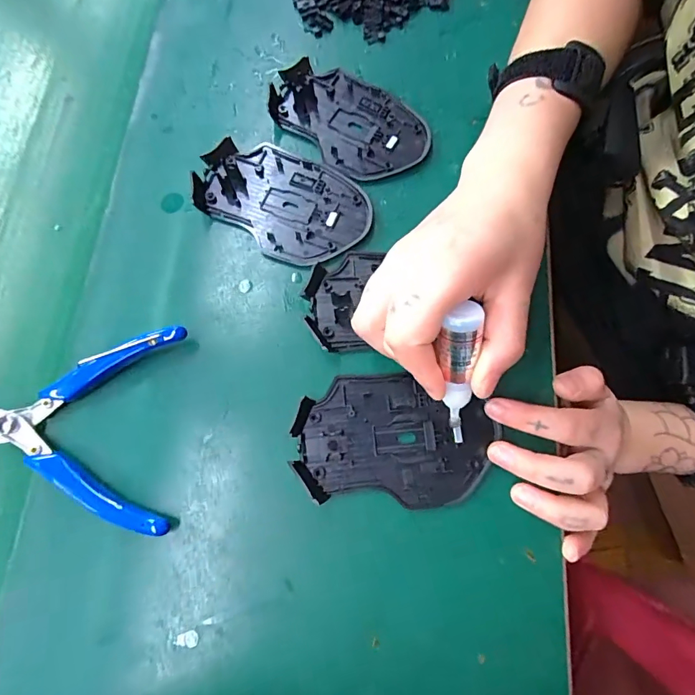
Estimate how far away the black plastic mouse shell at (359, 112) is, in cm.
30.9
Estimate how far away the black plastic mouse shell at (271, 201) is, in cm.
28.8
